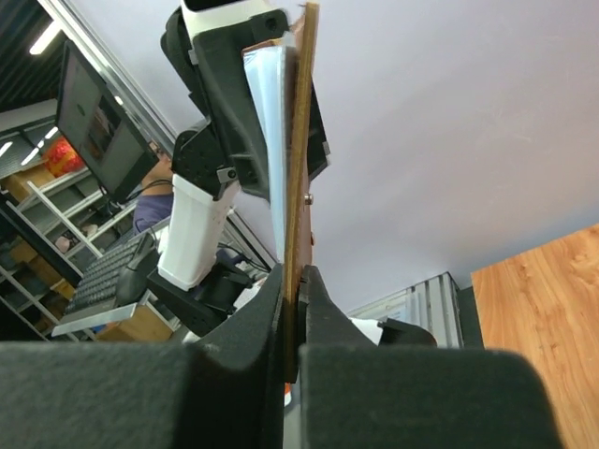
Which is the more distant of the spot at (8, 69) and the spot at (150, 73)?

The spot at (8, 69)

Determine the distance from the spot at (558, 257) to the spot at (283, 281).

~65.5 cm

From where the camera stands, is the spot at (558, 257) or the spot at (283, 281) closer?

The spot at (283, 281)

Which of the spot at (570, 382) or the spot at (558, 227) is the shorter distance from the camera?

The spot at (570, 382)

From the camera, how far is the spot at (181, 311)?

~52.7 cm

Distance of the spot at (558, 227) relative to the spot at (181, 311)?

~62.0 cm

